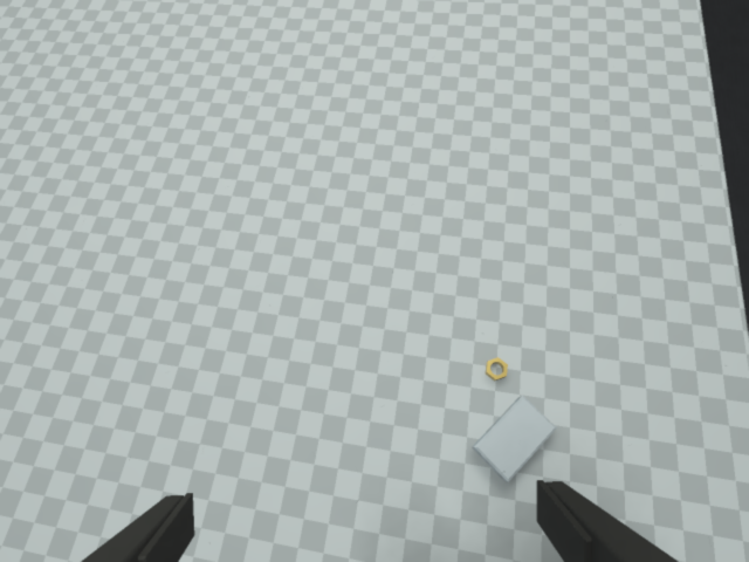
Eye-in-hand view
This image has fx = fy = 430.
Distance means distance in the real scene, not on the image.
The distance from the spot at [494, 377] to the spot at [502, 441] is 40 mm.
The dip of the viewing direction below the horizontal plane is 68°.
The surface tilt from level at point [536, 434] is 0°.
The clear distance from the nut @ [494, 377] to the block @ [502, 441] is 15 mm.
